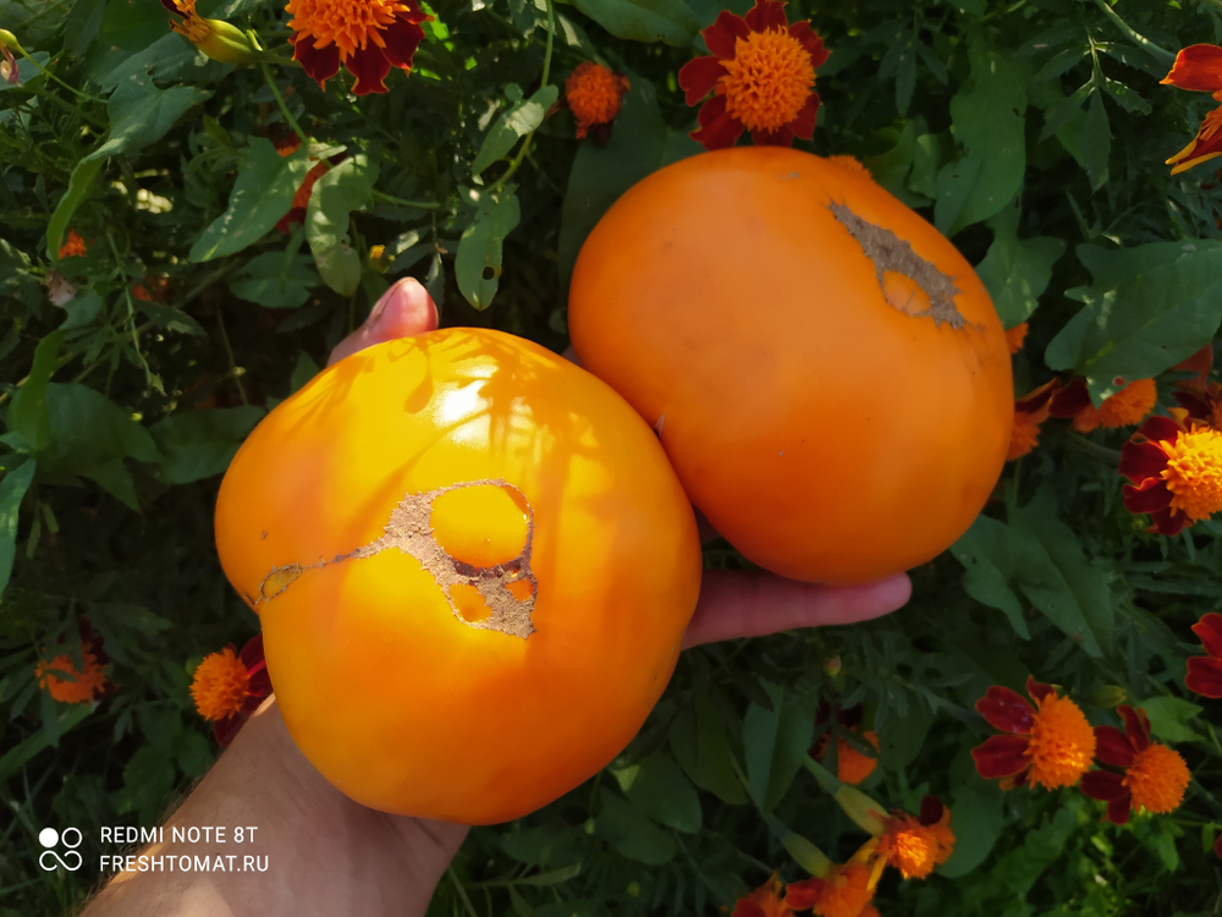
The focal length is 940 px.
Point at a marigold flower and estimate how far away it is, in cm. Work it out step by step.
Pixel: (1034, 737)
Edges: (976, 709), (1094, 756)
Size in the image = √((1094 − 976)² + (756 − 709)²) = 127 px
True size ≈ 4.6 cm
Distance = focal length × true size / size in the image = 940 × 4.6 / 127 = 34.0 cm
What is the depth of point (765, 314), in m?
0.260
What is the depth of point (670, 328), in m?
0.269
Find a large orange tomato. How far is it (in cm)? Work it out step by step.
Pixel: (458, 571)
Edges: (381, 344), (539, 806)
Size in the image = √((539 − 381)² + (806 − 344)²) = 488 px
True size ≈ 12.4 cm
Distance = focal length × true size / size in the image = 940 × 12.4 / 488 = 23.9 cm
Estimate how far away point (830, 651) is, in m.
0.359
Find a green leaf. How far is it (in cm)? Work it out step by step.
Pixel: (985, 141)
Edges: (953, 234), (1002, 53)
Size in the image = √((1002 − 953)² + (234 − 53)²) = 188 px
True size ≈ 6.2 cm
Distance = focal length × true size / size in the image = 940 × 6.2 / 188 = 31.0 cm
